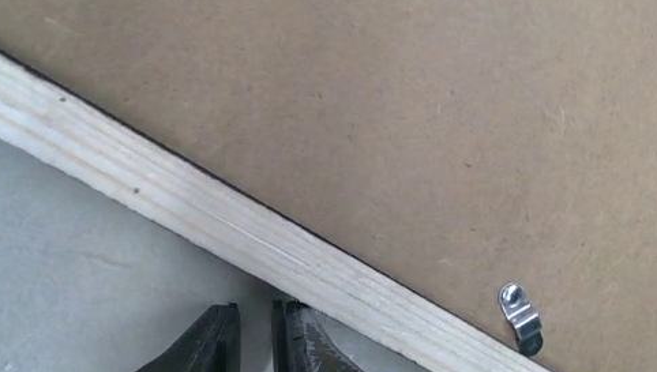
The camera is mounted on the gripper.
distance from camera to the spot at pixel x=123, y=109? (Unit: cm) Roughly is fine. 13 centimetres
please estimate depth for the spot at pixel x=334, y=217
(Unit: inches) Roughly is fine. 6 inches
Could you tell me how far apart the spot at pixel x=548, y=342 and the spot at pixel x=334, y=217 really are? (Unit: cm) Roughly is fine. 8 centimetres
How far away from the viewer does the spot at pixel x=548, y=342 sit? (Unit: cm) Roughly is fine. 17 centimetres
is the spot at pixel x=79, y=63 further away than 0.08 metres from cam yep
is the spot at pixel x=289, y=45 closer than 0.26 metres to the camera yep
